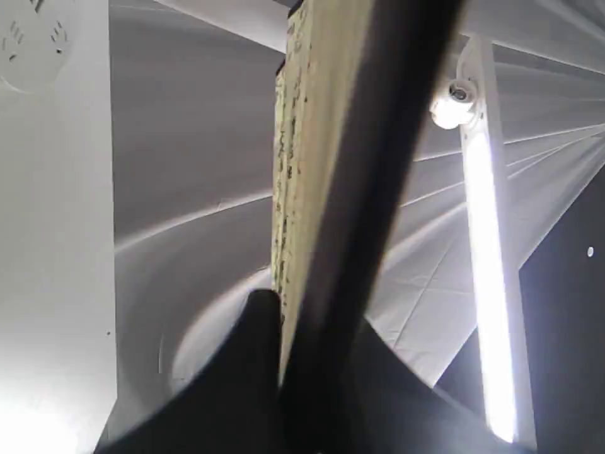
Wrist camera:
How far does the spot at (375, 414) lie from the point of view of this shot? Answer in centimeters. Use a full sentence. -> The spot at (375, 414) has a depth from the camera of 7.1 centimeters.
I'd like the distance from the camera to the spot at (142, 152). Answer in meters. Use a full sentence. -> Along the camera's viewing axis, the spot at (142, 152) is 1.479 meters out.
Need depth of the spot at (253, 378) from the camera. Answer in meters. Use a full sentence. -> The depth of the spot at (253, 378) is 0.082 meters.
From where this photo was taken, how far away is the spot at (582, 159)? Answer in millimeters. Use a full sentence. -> The z-distance from the camera to the spot at (582, 159) is 1509 millimeters.
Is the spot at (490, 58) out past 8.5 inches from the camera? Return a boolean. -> true
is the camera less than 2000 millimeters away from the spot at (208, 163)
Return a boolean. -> true
